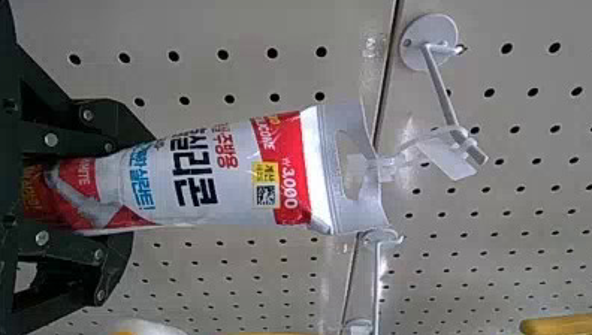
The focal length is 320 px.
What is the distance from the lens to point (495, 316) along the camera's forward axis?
0.41 metres

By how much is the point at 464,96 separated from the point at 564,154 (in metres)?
0.11

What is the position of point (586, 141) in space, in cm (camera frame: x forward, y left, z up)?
(23.9, -21.6, 1.9)

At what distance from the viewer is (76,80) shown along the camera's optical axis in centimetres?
19.5

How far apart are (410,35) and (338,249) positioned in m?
0.20

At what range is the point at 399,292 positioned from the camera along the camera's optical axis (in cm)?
36.7

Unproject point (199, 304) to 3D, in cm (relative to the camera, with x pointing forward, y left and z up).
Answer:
(36.6, 10.9, -15.5)

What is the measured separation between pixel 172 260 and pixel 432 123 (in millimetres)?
263

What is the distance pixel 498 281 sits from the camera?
359 millimetres

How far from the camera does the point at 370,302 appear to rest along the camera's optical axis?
1.232ft

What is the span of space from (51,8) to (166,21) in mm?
61

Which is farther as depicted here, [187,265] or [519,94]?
[187,265]

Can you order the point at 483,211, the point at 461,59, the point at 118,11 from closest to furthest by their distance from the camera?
the point at 118,11 → the point at 461,59 → the point at 483,211

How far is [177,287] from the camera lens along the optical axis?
1.124ft

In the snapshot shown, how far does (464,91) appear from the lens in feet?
0.70

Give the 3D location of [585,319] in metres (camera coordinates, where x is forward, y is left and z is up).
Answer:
(0.206, -0.183, -0.096)

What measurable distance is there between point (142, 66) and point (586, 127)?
0.31 meters

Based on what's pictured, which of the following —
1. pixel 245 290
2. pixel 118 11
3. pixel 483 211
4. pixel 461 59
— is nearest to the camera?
pixel 118 11

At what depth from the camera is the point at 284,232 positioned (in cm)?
29.3

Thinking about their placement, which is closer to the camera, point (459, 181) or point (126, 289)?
point (459, 181)

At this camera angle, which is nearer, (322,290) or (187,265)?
(187,265)

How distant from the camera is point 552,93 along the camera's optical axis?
21.4 cm

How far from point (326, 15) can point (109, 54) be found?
12.8cm
